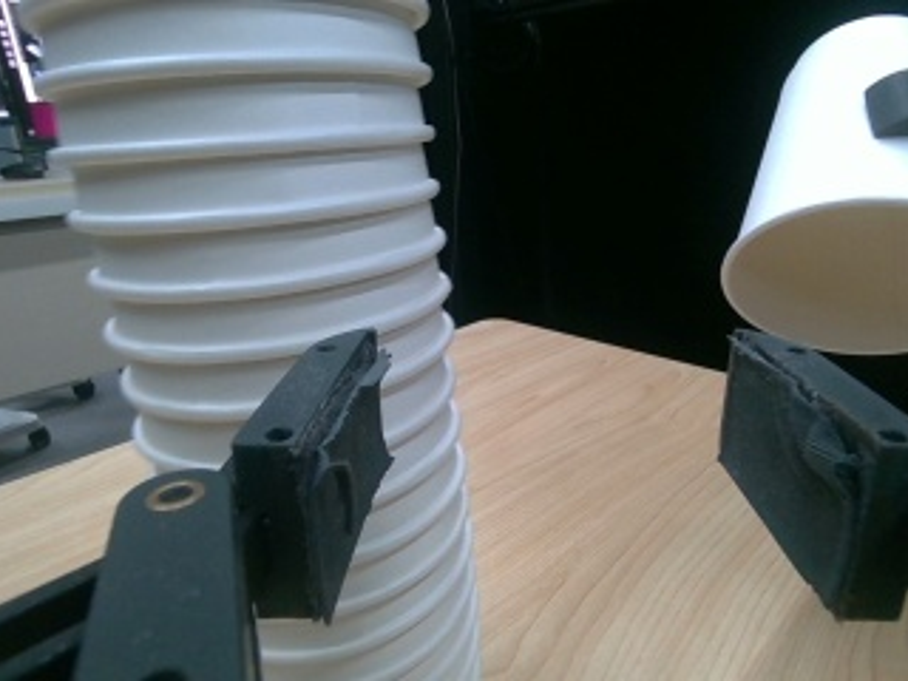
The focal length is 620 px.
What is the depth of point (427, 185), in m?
0.154
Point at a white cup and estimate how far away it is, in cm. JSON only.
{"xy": [875, 265], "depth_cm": 21.1}
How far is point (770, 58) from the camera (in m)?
1.034
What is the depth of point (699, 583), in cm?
29.3
